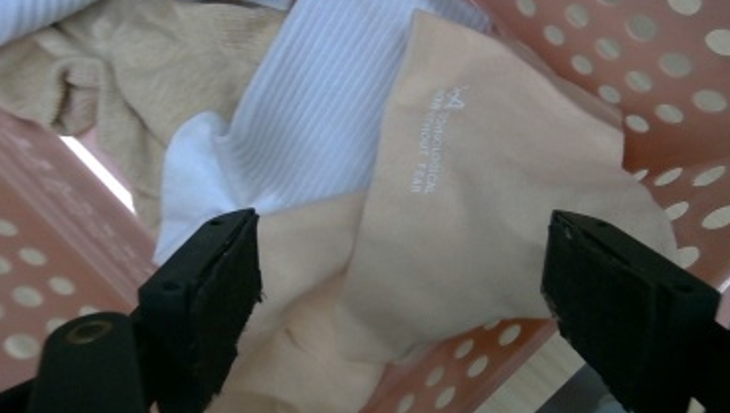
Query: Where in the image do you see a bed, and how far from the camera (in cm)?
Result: I don't see a bed.
Query: Depth estimate for the spot at pixel (273, 143), please.
Result: 15.0 centimetres
Query: Find the depth of the peach sock at (459, 200).
Result: 13.5 centimetres
Query: What's the range from the camera to the spot at pixel (386, 356)?
Result: 15.7 centimetres
